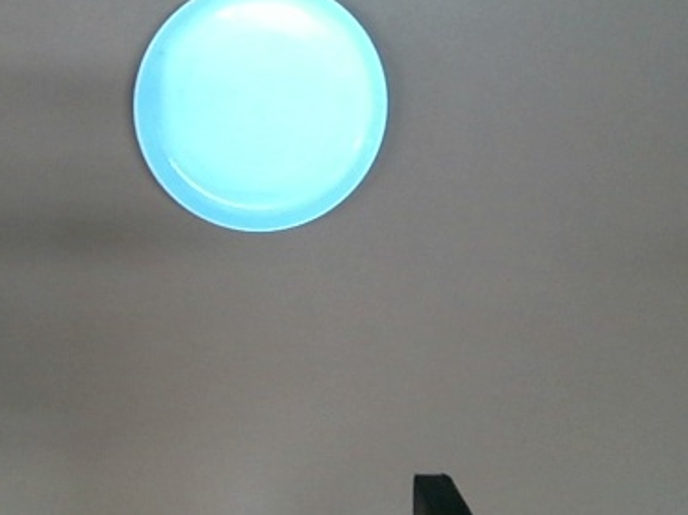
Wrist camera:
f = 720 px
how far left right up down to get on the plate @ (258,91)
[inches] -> Right by 0.8 inches, up by 4.6 inches.
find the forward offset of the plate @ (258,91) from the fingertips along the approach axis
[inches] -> 15.0 inches.
